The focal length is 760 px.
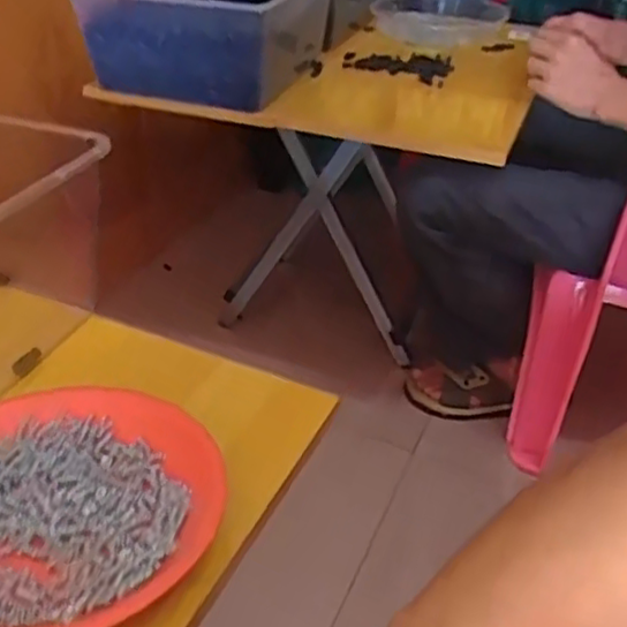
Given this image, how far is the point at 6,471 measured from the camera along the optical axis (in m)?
0.46

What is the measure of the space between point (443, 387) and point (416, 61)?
0.52 meters

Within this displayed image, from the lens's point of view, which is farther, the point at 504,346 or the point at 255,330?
the point at 255,330

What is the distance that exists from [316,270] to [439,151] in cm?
43.5

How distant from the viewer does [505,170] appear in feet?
3.06

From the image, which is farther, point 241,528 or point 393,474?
point 393,474

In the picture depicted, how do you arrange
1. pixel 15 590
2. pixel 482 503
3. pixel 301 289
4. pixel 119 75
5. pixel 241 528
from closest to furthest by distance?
pixel 15 590
pixel 241 528
pixel 119 75
pixel 482 503
pixel 301 289

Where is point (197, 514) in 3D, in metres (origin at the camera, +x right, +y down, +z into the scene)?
(-0.064, 0.111, 0.421)

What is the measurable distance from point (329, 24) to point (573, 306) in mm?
595

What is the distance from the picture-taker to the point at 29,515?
43.0 cm

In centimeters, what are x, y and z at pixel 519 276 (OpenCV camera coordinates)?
(28.0, -5.1, 104.4)

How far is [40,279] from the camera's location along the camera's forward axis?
25.76 inches

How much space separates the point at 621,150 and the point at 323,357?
67.3 cm

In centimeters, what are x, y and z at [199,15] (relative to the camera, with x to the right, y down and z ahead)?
(-14.2, -37.3, 93.6)

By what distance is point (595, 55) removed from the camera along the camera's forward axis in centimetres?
97.6

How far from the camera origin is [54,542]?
1.365ft

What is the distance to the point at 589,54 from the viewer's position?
3.223 feet

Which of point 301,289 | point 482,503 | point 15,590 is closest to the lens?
point 15,590

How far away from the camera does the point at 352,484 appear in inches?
45.97

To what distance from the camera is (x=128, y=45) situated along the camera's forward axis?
39.69 inches

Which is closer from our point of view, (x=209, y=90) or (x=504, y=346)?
(x=209, y=90)

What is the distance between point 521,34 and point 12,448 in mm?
1154

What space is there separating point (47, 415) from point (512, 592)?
323 mm
